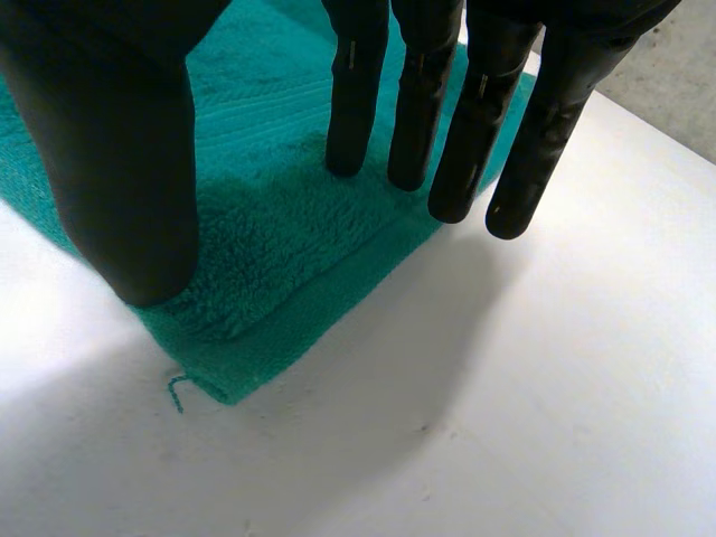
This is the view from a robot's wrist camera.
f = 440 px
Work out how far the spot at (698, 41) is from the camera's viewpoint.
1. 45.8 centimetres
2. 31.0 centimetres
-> 1
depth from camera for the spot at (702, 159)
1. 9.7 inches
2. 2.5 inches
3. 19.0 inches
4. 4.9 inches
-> 3
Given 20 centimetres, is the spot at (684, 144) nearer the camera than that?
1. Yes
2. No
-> 2
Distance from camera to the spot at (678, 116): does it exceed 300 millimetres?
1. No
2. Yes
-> 2
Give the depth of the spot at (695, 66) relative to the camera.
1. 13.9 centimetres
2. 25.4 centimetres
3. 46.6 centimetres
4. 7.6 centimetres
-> 3
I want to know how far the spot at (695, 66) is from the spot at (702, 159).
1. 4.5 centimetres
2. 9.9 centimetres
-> 2
